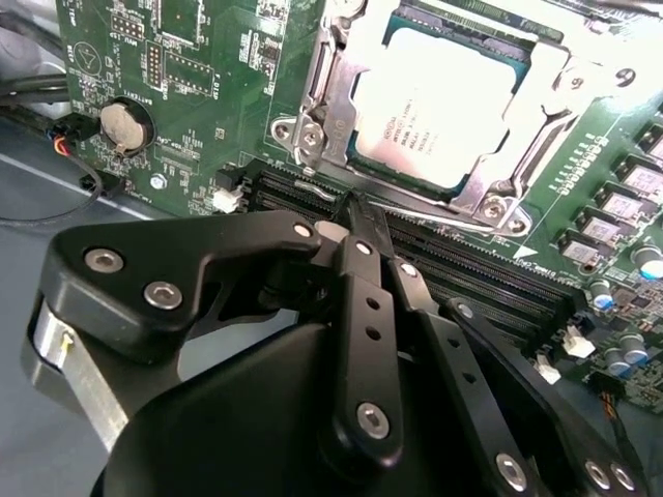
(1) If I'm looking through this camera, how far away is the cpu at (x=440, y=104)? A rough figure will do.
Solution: 13 centimeters
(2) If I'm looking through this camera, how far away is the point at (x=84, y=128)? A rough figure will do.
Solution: 17 centimeters
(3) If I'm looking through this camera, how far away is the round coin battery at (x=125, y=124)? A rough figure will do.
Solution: 17 centimeters
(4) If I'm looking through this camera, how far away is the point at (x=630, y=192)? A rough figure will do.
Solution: 13 centimeters
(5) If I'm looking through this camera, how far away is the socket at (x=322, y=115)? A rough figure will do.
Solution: 14 centimeters
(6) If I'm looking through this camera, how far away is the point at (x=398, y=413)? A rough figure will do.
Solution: 7 centimeters
